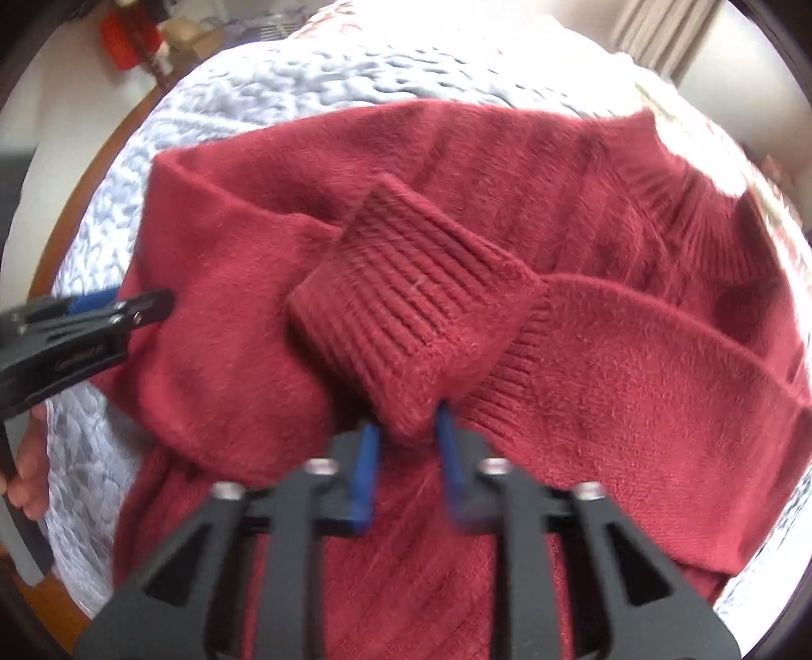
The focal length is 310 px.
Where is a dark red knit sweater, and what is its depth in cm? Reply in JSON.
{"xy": [551, 275], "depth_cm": 13.0}
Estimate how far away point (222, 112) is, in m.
0.168
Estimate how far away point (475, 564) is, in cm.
12.0
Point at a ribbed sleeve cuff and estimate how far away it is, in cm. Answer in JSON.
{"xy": [412, 305], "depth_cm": 11.0}
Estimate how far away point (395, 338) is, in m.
0.107
